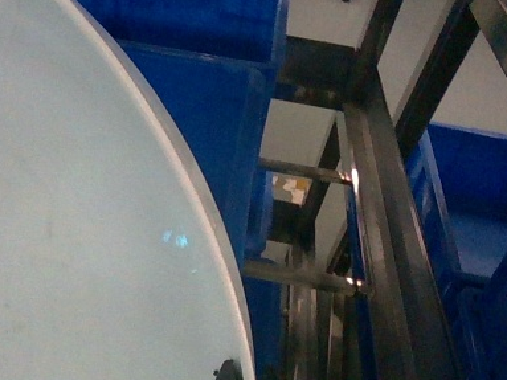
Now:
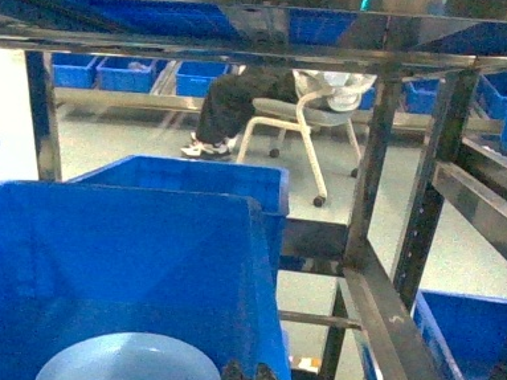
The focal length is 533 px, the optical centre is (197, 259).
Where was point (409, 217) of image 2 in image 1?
[431, 47]
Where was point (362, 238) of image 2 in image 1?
[369, 69]
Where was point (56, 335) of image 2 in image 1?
out of view
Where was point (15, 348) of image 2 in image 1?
out of view
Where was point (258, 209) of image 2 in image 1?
[244, 65]
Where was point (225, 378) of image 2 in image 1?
on the gripper
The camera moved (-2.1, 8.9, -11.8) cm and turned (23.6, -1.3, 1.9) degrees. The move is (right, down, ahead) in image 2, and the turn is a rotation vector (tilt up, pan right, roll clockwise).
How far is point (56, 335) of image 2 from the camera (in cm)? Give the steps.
In image 1: out of view, so can't triangulate
Estimated depth: about 63.9 cm
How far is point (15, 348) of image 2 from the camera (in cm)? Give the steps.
In image 1: out of view, so can't triangulate
Estimated depth: about 61.1 cm
